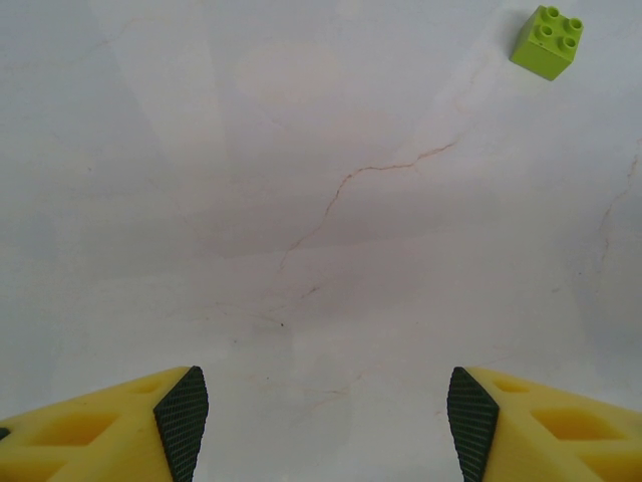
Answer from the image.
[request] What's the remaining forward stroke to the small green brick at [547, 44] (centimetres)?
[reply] Still 20.0 cm.
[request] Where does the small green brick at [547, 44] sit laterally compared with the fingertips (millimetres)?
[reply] 135 mm right to line up with the small green brick at [547, 44].
